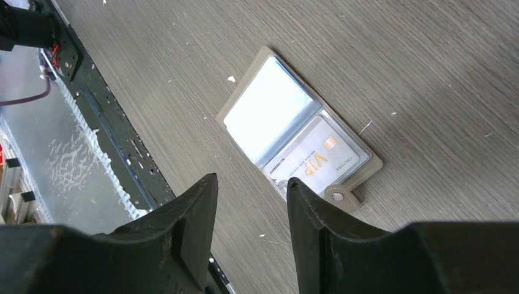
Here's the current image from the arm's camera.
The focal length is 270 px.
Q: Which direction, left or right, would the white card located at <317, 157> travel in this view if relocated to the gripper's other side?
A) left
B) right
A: A
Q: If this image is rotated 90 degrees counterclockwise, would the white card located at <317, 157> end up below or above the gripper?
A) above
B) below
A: A
